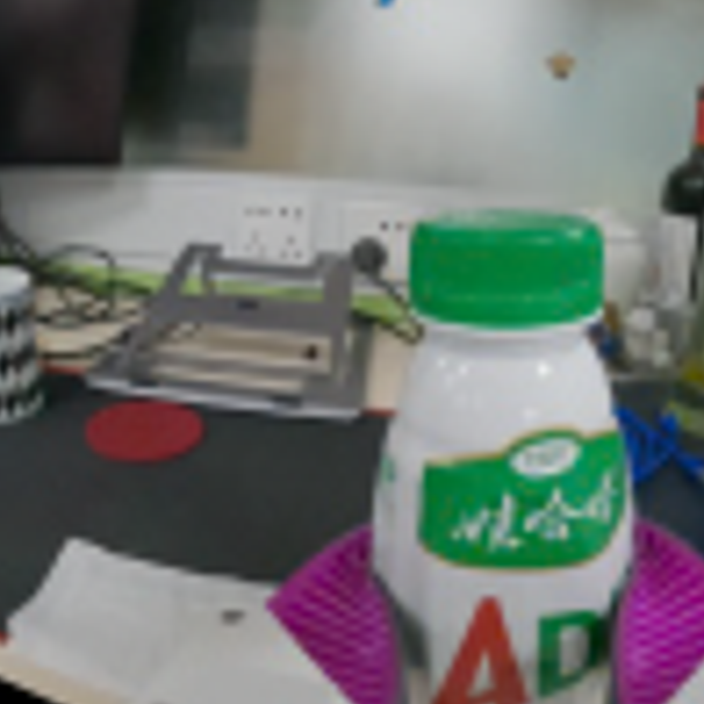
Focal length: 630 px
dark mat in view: True.
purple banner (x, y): Purple banner not visible.
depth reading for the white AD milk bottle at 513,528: 9.7 centimeters.
